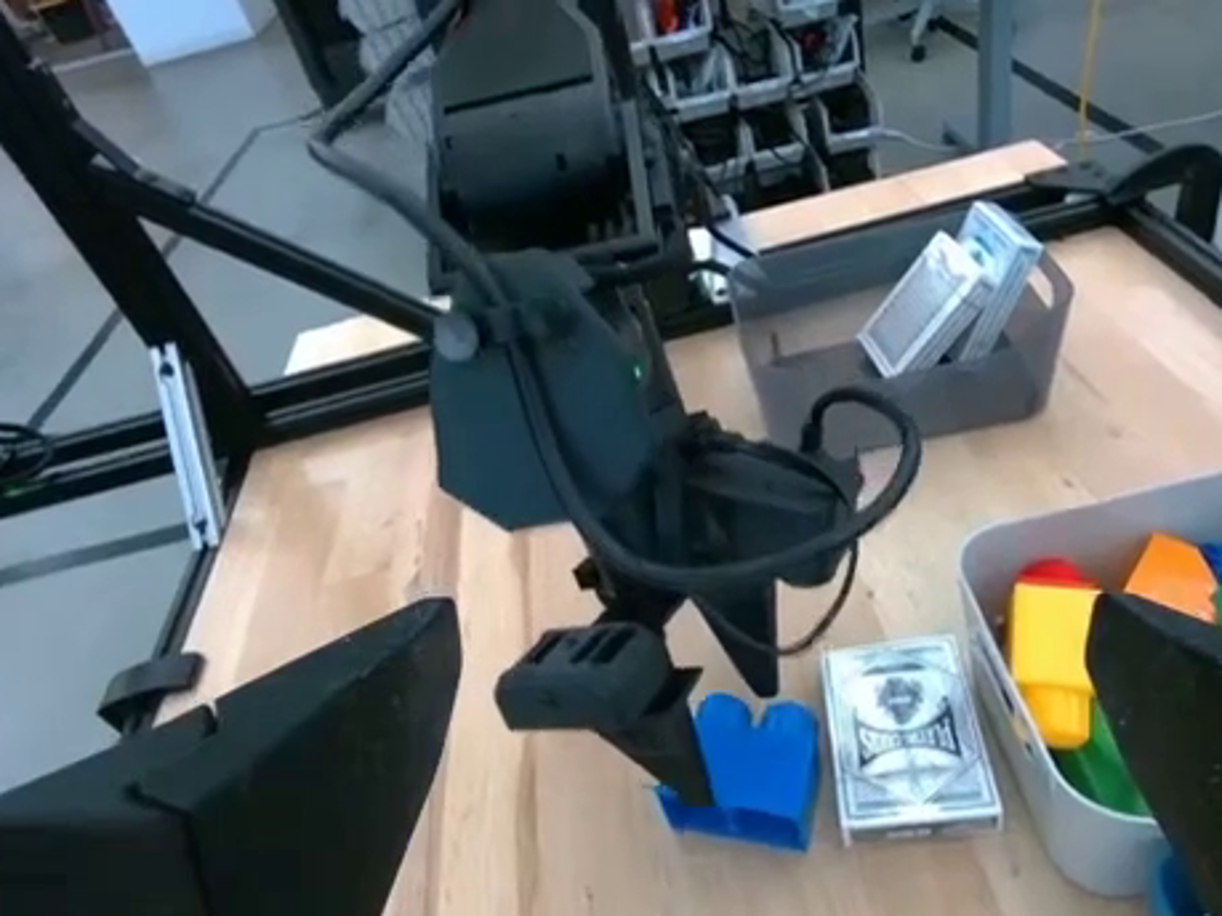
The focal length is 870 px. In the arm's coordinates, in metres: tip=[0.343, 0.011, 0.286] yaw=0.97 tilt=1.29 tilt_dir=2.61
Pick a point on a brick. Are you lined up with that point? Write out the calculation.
Brick: at (738, 757)
Spot straight below the gripper: below the image
Error right in the image ~ -0.047 m
Error up in the image ~ 0.151 m
Image right, in the arm's axes = (cos(yaw), sin(yaw)) = (cos(0.97), sin(0.97)) = (0.565, 0.825)
Image up, in the arm's axes = (-sin(yaw), cos(yaw)) = (-0.825, 0.565)
Move = error right * image right + error up * image up = -0.047 * (0.565, 0.825) + 0.151 * (-0.825, 0.565) = (-0.151, 0.047) m
New position = tip + move = (0.343, 0.011) + (-0.151, 0.047) = (0.192, 0.058) m
Length of the move = sqrt((-0.151)**2 + 0.047**2) = 0.158 m
Lined up (within 0.02 m)? 0.158 >= 0.02, so no
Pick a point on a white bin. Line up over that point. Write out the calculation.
White bin: at (1218, 541)
Spot straight below the gripper: below the image
Error right in the image ~ 0.181 m
Error up in the image ~ 0.216 m
Image right, in the arm's axes = (cos(yaw), sin(yaw)) = (cos(0.97), sin(0.97)) = (0.565, 0.825)
Image up, in the arm's axes = (-sin(yaw), cos(yaw)) = (-0.825, 0.565)
Move = error right * image right + error up * image up = 0.181 * (0.565, 0.825) + 0.216 * (-0.825, 0.565) = (-0.076, 0.271) m
New position = tip + move = (0.343, 0.011) + (-0.076, 0.271) = (0.267, 0.282) m
Length of the move = sqrt((-0.076)**2 + 0.271**2) = 0.281 m
Already lined up (within 0.02 m)? 0.281 >= 0.02, so no
